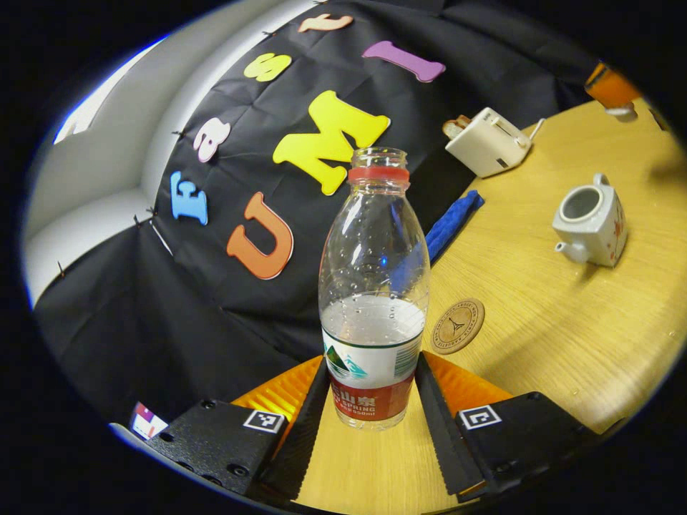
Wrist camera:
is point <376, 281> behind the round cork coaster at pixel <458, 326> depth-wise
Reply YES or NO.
NO
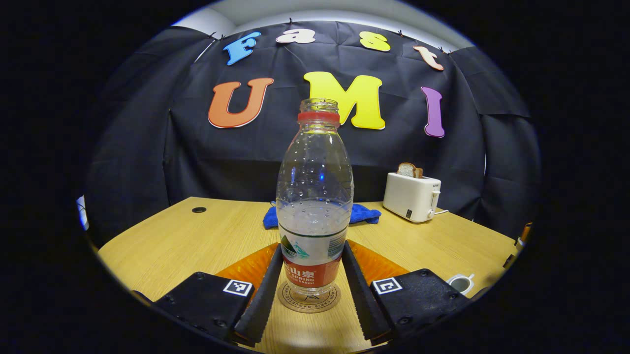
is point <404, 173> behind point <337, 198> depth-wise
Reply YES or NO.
YES
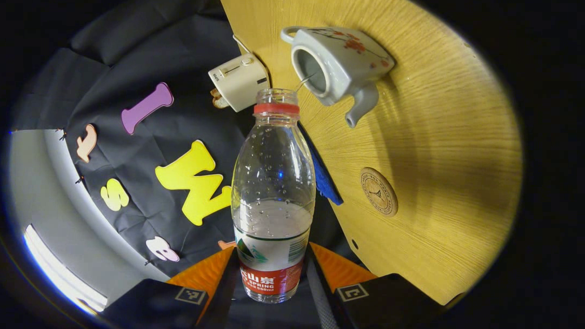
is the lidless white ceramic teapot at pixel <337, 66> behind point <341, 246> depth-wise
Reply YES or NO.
NO
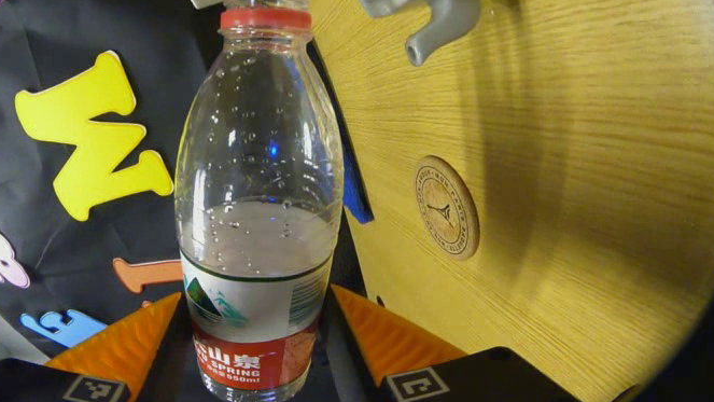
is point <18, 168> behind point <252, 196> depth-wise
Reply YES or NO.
YES
